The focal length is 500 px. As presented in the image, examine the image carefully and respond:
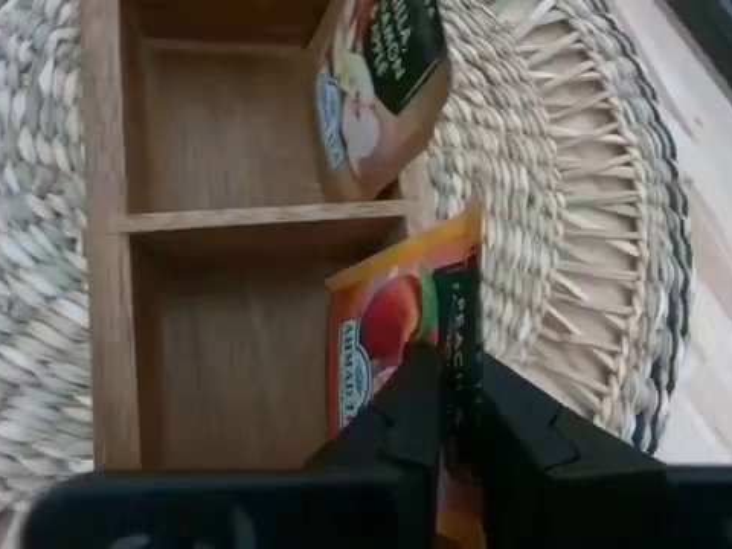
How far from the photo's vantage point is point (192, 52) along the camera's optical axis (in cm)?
16.8

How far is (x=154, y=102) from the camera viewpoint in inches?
6.37

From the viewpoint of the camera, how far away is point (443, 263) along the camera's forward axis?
10.0cm

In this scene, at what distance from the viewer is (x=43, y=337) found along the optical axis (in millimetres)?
145

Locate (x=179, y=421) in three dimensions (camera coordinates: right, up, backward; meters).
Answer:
(-0.051, -0.041, -0.140)

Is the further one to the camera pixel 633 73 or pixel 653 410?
pixel 633 73

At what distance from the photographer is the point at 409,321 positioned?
0.11 m

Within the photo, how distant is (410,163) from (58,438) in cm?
12.0

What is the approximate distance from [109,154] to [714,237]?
238mm

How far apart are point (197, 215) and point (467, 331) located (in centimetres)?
6.4

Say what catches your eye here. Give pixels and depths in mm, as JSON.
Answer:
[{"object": "orange tea sachet", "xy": [391, 328], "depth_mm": 116}]

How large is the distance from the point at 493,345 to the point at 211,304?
9.6cm

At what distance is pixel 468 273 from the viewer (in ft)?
0.30

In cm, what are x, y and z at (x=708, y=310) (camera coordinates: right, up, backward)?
(14.8, -1.5, -20.3)

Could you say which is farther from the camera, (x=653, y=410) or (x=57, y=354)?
(x=653, y=410)

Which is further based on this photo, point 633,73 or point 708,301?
point 633,73

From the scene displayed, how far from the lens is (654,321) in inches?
7.55

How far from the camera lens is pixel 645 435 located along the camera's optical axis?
0.18 meters
